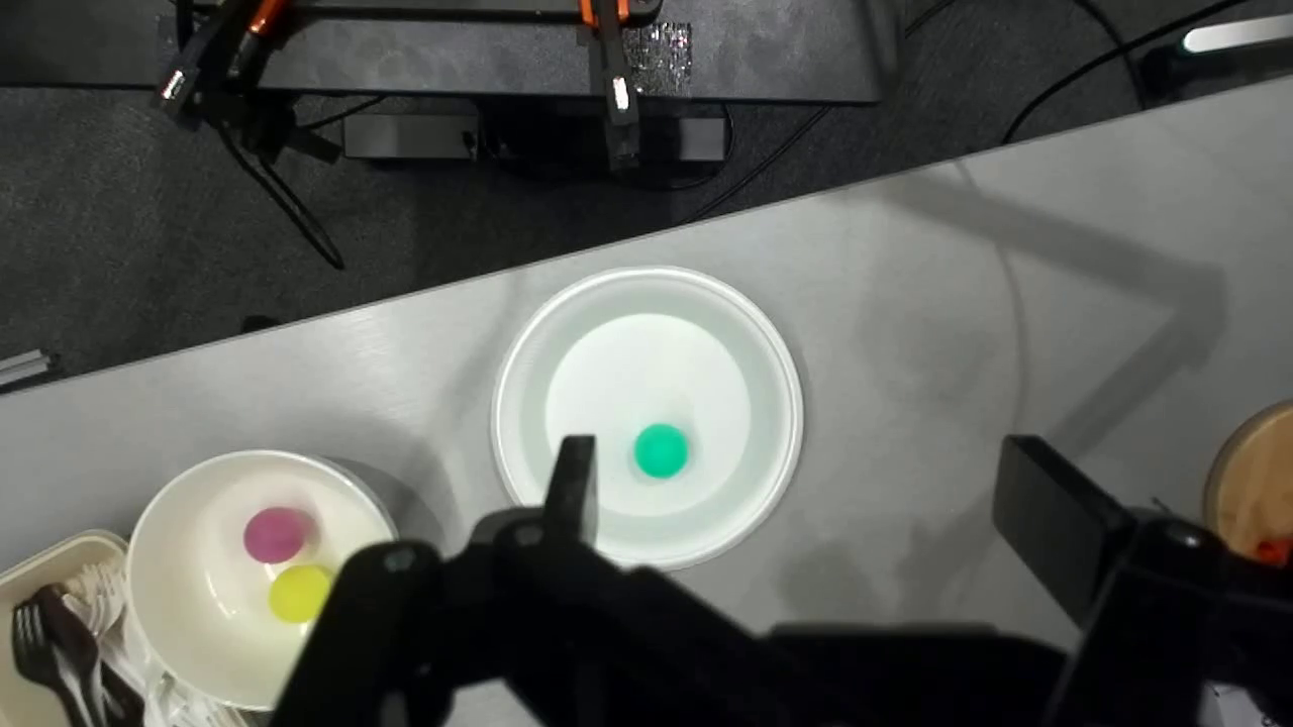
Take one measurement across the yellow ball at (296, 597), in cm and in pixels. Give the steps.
Actual span ~ 4.0 cm
Edge pixels: (288, 622), (307, 566)
Apparent span = sqrt((307 - 288)**2 + (622 - 566)**2) = 59 px
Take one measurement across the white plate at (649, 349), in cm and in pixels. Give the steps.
Actual span ~ 22.0 cm
Edge pixels: (523, 333), (782, 491)
Apparent span = sqrt((782 - 523)**2 + (491 - 333)**2) = 303 px
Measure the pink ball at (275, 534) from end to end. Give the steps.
Actual span ~ 4.0 cm
Edge pixels: (248, 522), (303, 546)
Apparent span = sqrt((303 - 248)**2 + (546 - 522)**2) = 60 px
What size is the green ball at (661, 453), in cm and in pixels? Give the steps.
Actual span ~ 3.8 cm
Edge pixels: (661, 424), (661, 478)
Apparent span = 478 - 424 = 54 px
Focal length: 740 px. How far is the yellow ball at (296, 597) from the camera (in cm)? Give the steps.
Depth = focal length * actual span / apparent span = 740 * 4.0 / 59 = 50.2 cm
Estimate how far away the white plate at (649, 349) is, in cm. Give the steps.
Depth = focal length * actual span / apparent span = 740 * 22.0 / 303 = 53.7 cm
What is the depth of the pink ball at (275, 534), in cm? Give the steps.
Depth = focal length * actual span / apparent span = 740 * 4.0 / 60 = 49.3 cm
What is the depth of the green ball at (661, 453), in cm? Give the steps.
Depth = focal length * actual span / apparent span = 740 * 3.8 / 54 = 52.1 cm
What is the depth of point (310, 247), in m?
1.28
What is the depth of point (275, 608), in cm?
52.0
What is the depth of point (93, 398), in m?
0.54
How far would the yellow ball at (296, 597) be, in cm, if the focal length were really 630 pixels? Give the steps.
Depth = focal length * actual span / apparent span = 630 * 4.0 / 59 = 42.7 cm
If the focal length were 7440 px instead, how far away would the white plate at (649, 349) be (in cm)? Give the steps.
Depth = focal length * actual span / apparent span = 7440 * 22.0 / 303 = 540.2 cm
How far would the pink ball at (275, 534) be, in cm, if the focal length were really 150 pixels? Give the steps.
Depth = focal length * actual span / apparent span = 150 * 4.0 / 60 = 10.0 cm
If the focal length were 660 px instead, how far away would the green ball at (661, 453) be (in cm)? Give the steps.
Depth = focal length * actual span / apparent span = 660 * 3.8 / 54 = 46.4 cm
